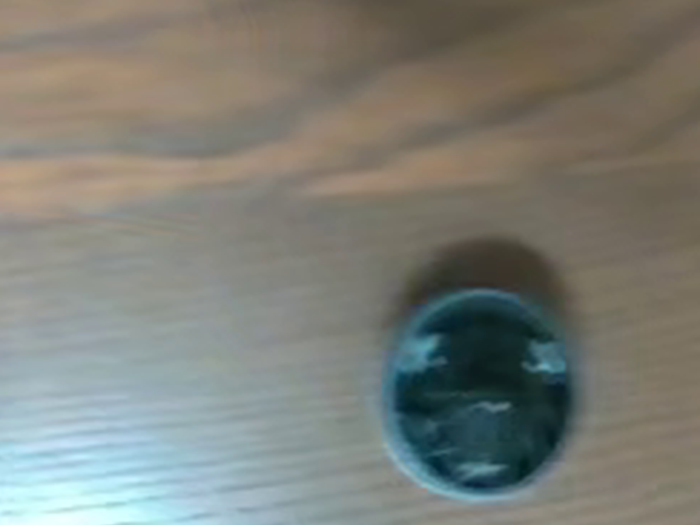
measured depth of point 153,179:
25.2 cm
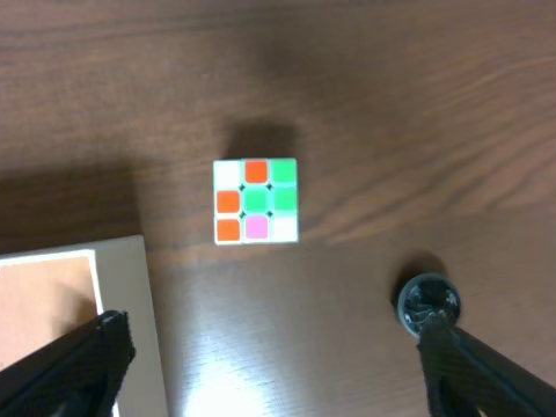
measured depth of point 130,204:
29.8 cm
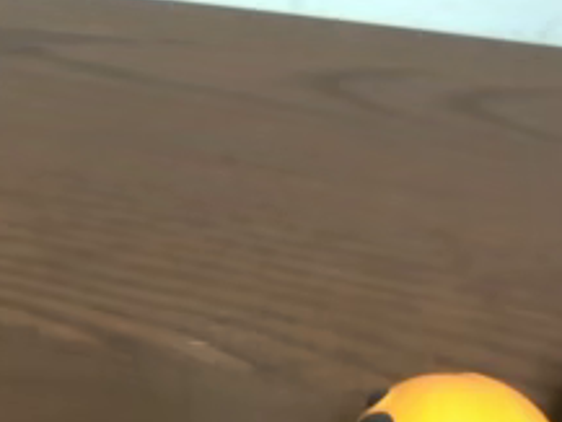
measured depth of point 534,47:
60.3 cm
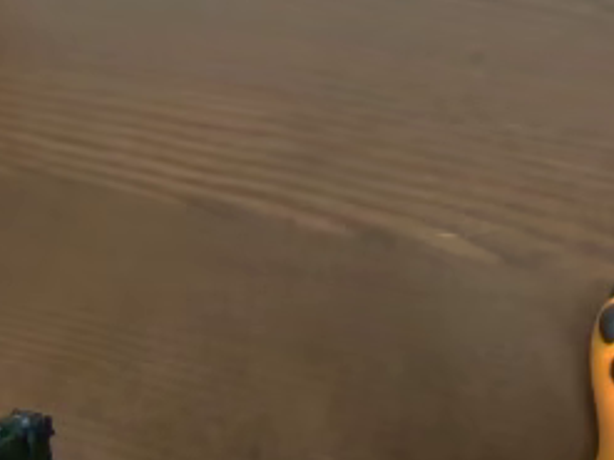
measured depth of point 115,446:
27.7 cm
